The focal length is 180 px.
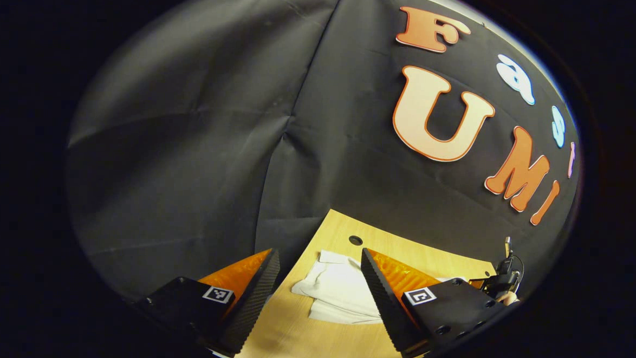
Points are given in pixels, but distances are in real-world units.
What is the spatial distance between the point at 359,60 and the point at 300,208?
1.857 feet

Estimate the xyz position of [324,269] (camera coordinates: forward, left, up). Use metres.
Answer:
(0.391, -0.015, -0.265)

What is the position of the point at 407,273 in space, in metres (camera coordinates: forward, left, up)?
(0.089, -0.060, -0.072)

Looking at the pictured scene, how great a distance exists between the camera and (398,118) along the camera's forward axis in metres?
0.386

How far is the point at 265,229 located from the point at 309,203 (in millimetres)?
217

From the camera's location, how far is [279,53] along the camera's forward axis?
0.337 meters

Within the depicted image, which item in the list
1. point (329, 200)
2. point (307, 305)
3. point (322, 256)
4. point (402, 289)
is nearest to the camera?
point (402, 289)

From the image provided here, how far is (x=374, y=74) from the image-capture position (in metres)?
0.362

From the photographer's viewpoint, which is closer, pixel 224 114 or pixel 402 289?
pixel 402 289

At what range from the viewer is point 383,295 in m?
0.076

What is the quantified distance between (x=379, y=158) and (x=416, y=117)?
0.166 meters

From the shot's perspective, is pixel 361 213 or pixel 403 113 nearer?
pixel 403 113

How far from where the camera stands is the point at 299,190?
57.2 centimetres

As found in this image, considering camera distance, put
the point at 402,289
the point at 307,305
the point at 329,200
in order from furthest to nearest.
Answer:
the point at 329,200, the point at 307,305, the point at 402,289

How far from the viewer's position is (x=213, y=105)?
32.6 cm

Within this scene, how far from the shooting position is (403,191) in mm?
478

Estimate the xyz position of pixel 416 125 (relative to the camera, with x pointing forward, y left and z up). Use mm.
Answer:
(371, -250, 155)

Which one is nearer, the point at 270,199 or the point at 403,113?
the point at 403,113

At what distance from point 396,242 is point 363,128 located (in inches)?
18.40

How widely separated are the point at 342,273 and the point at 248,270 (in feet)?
1.210

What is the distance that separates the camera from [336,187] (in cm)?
55.3

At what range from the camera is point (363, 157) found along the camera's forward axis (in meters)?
0.473

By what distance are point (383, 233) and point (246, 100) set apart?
66.8 cm
